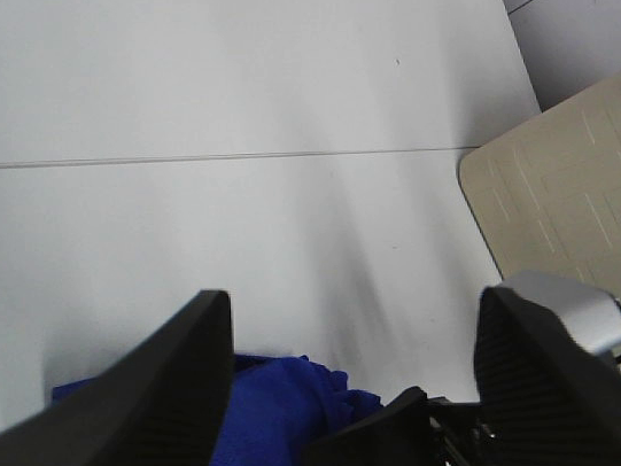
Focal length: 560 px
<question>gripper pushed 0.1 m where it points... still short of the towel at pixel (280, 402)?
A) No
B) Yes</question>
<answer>B) Yes</answer>
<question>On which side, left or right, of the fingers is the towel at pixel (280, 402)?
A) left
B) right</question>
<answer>A) left</answer>
